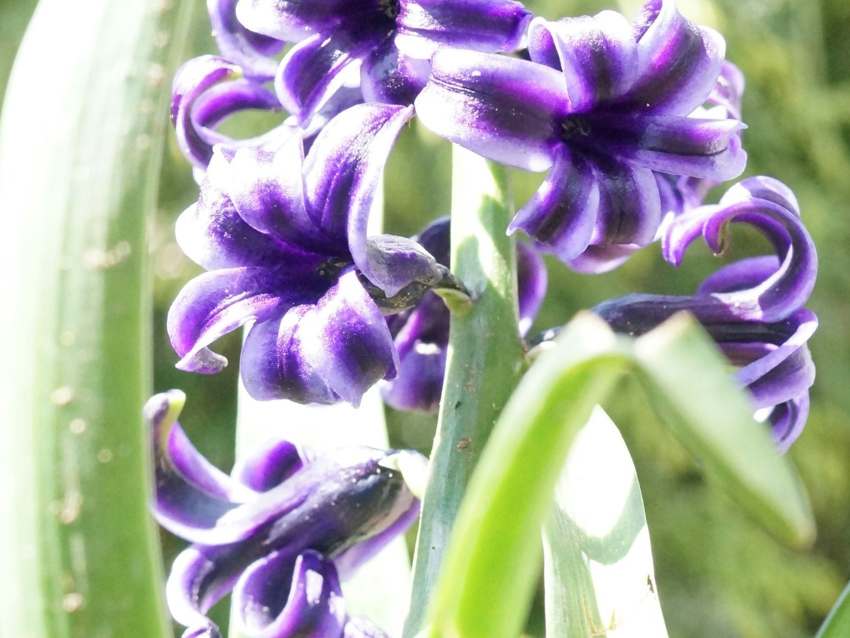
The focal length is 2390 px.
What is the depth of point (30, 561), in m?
0.223
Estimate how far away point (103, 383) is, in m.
0.220
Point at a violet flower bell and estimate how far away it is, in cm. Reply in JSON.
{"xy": [596, 124], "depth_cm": 27.1}
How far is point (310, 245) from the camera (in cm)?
27.0
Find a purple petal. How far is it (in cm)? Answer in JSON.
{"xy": [350, 173], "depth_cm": 26.2}
